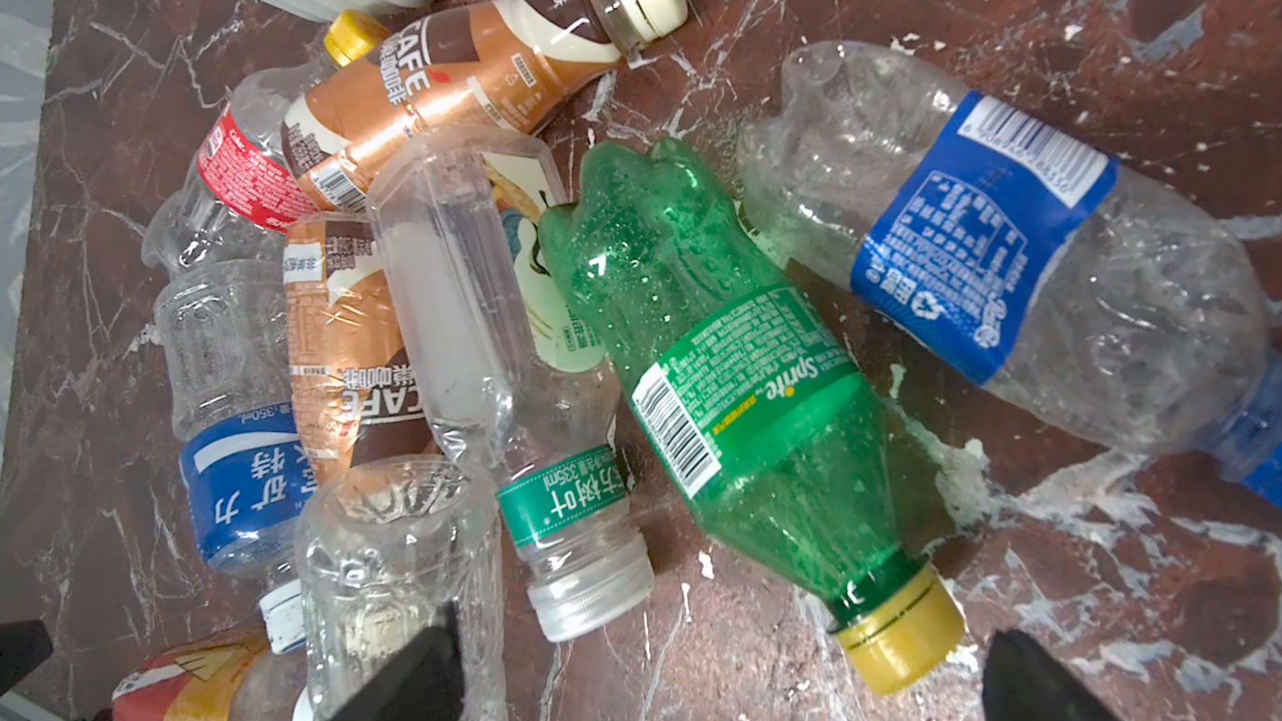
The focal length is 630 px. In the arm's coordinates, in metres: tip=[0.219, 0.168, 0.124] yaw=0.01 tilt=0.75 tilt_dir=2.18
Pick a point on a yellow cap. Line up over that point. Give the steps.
Yellow cap: at (900, 640)
Spot straight below the gripper: (838, 553)
Gap right in the image ≈ 0.013 m
Gap up in the image ≈ -0.018 m
Image right, in the arm's axes = (cos(yaw), sin(yaw)) = (cos(0.01), sin(0.01)) = (1.000, 0.010)
Image up, in the arm's axes = (-sin(yaw), cos(yaw)) = (-0.010, 1.000)
Move = gap right × image right + gap up × image up = 0.013 × (1.000, 0.010) + (-0.018) × (-0.010, 1.000) = (0.013, -0.018) m
Goal = tip + move = (0.219, 0.168) + (0.013, -0.018) = (0.232, 0.150) m
Distance to move = √(0.013² + (-0.018)²) = 0.022 m
Already lined up (within 0.02 m)? 0.022 ≥ 0.02, so no
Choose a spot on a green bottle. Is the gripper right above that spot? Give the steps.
Green bottle: at (752, 400)
Spot straight below the gripper: (838, 553)
Gap right in the image ≈ -0.018 m
Gap up in the image ≈ 0.035 m
Image right, in the arm's axes = (cos(yaw), sin(yaw)) = (cos(0.01), sin(0.01)) = (1.000, 0.010)
Image up, in the arm's axes = (-sin(yaw), cos(yaw)) = (-0.010, 1.000)
Move = gap right × image right + gap up × image up = -0.018 × (1.000, 0.010) + 0.035 × (-0.010, 1.000) = (-0.018, 0.035) m
Goal = tip + move = (0.219, 0.168) + (-0.018, 0.035) = (0.201, 0.203) m
Distance to move = √((-0.018)² + 0.035²) = 0.039 m
Lined up (within 0.02 m)? 0.039 ≥ 0.02, so no
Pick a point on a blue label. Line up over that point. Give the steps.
Blue label: at (1006, 188)
Spot straight below the gripper: (838, 553)
Gap right in the image ≈ 0.043 m
Gap up in the image ≈ 0.082 m
Image right, in the arm's axes = (cos(yaw), sin(yaw)) = (cos(0.01), sin(0.01)) = (1.000, 0.010)
Image up, in the arm's axes = (-sin(yaw), cos(yaw)) = (-0.010, 1.000)
Move = gap right × image right + gap up × image up = 0.043 × (1.000, 0.010) + 0.082 × (-0.010, 1.000) = (0.042, 0.082) m
Goal = tip + move = (0.219, 0.168) + (0.042, 0.082) = (0.261, 0.250) m
Distance to move = √(0.042² + 0.082²) = 0.092 m
Already lined up (within 0.02 m)? 0.092 ≥ 0.02, so no
